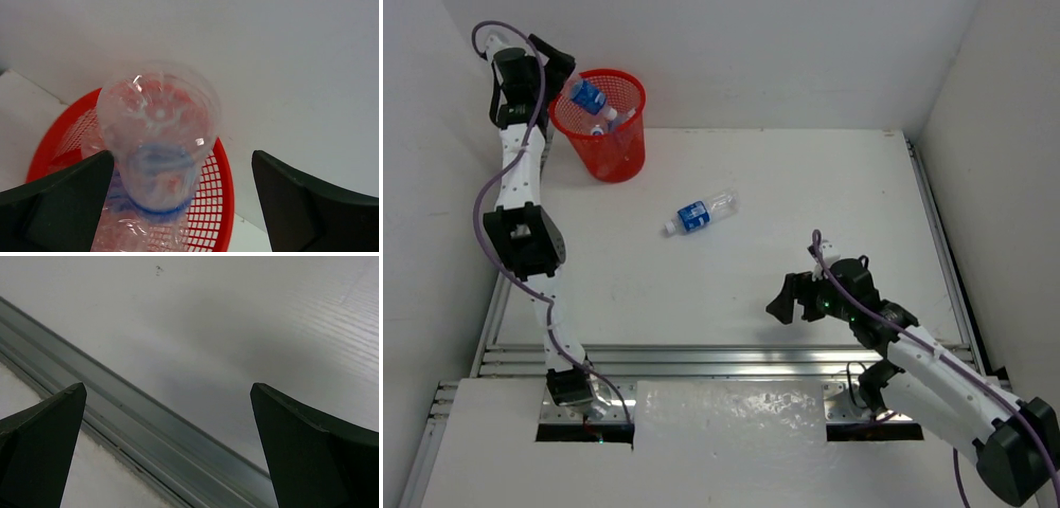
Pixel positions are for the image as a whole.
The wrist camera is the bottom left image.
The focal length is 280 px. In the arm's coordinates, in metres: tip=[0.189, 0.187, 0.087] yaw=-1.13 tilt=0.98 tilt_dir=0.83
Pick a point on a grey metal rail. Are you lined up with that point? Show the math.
Grey metal rail: pixel (140, 418)
Where the gripper would land, going straight down: (226, 376)
Offset right in the picture ≈ -0.090 m
Offset up in the picture ≈ -0.046 m
Picture right, in the arm's axes = (cos(yaw), sin(yaw)) = (cos(-1.13), sin(-1.13)) = (0.427, -0.904)
Picture up, in the arm's axes = (-sin(yaw), cos(yaw)) = (0.904, 0.427)
Move = offset right × picture right + offset up × picture up = -0.090 × (0.427, -0.904) + (-0.046) × (0.904, 0.427) = (-0.080, 0.062) m
New position = tip + move = (0.189, 0.187) + (-0.080, 0.062) = (0.109, 0.249) m
Distance to move = √((-0.080)² + 0.062²) = 0.101 m
Lined up (within 0.02 m)? 0.101 ≥ 0.02, so no
